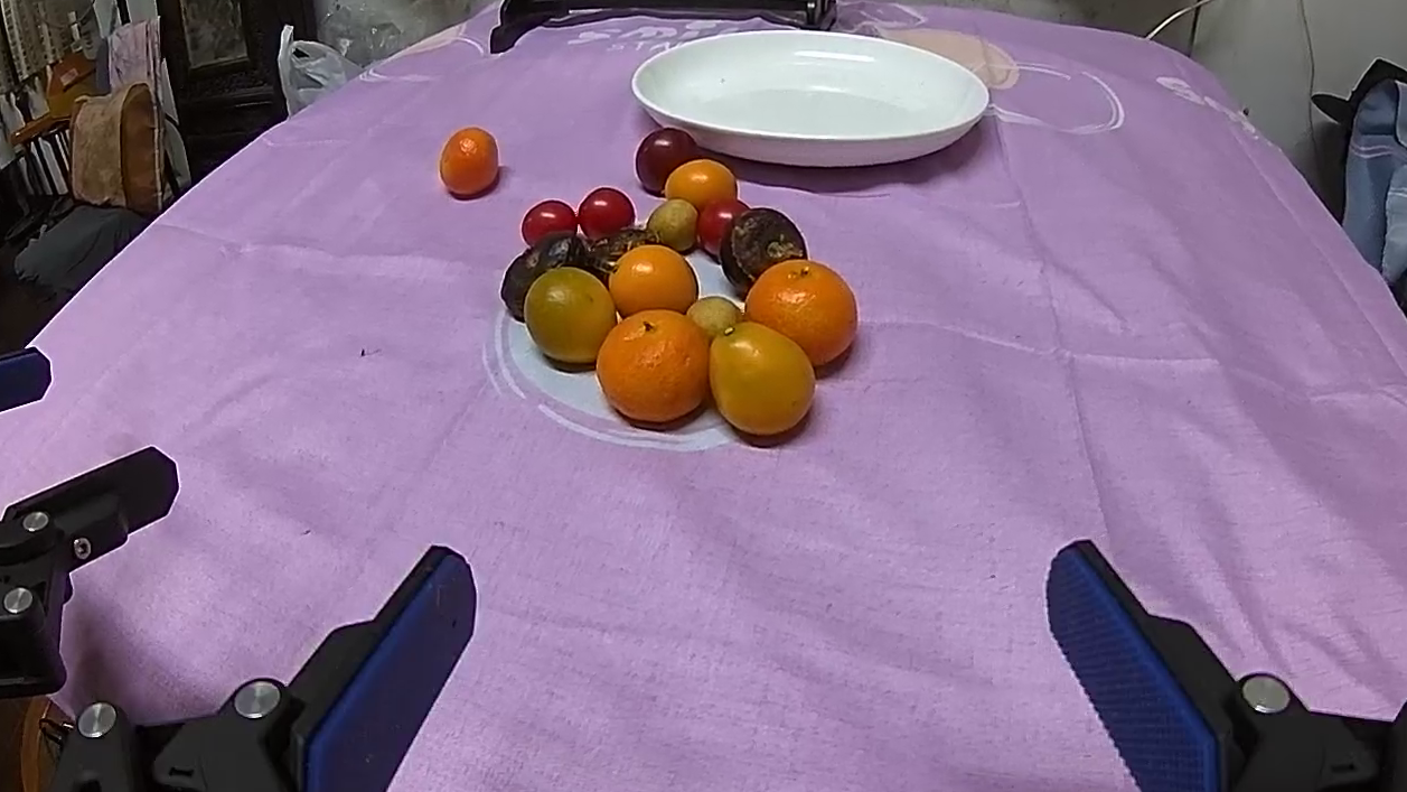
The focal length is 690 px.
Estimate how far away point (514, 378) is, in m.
0.274
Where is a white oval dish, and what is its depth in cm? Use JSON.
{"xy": [807, 100], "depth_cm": 50.0}
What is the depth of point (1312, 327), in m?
0.293
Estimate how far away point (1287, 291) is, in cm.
31.7
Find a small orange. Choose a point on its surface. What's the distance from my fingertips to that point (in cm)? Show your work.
Where the fingertips would meet: at (771, 543), depth ≈ 12.9 cm
Small orange: at (652, 277), depth ≈ 27.9 cm
Forward = object depth - fingertip depth = 27.9 - 12.9 = 15.0 cm
Right of the fingertips ≈ -4.8 cm
Down from the fingertips ≈ -6.8 cm
Total distance = √(forward² + right² + down²) = √(15.0² + (-4.8)² + (-6.8)²) = 17.2 cm
